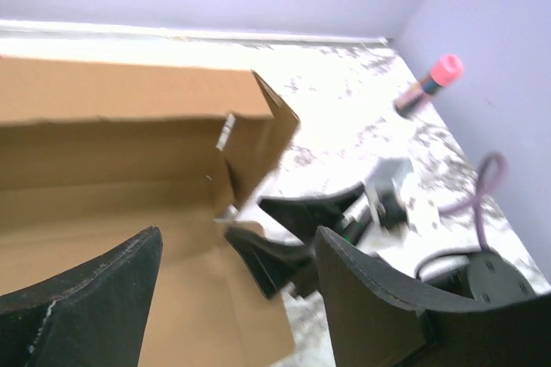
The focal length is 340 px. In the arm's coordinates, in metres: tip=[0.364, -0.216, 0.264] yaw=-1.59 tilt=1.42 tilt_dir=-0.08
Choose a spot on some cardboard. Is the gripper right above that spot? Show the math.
Cardboard: pixel (72, 158)
Where the gripper would land: (161, 324)
Gap right in the picture ≈ -0.114 m
Gap up in the picture ≈ 0.140 m
Picture right, in the arm's axes = (cos(yaw), sin(yaw)) = (cos(-1.59), sin(-1.59)) = (-0.019, -1.000)
Picture up, in the arm's axes = (-sin(yaw), cos(yaw)) = (1.000, -0.019)
Move = gap right × picture right + gap up × picture up = -0.114 × (-0.019, -1.000) + 0.140 × (1.000, -0.019) = (0.142, 0.111) m
Target = tip + move = (0.364, -0.216) + (0.142, 0.111) = (0.506, -0.105) m
Length of the move = √(0.142² + 0.111²) = 0.180 m
Lined up (within 0.02 m)? 0.180 ≥ 0.02, so no
